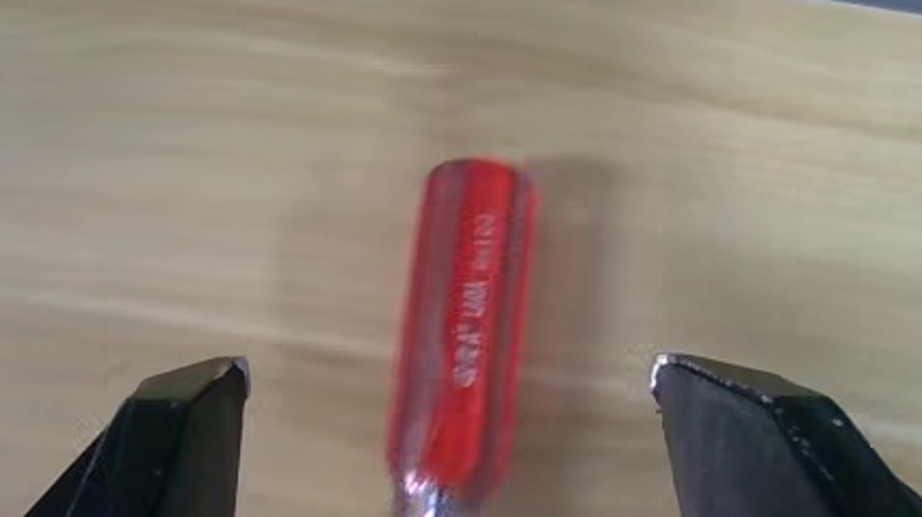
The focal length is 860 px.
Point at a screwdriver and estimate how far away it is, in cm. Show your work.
Location: (468, 275)
Edges: (387, 442), (507, 458)
Size in pixels = √((507 - 387)² + (458 - 442)²) = 121 px
Actual size ≈ 2.3 cm
Depth = focal length · actual size / size in pixels = 860 · 2.3 / 121 = 16.3 cm
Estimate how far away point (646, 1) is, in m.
0.198
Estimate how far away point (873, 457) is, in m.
0.073
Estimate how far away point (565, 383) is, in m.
0.177
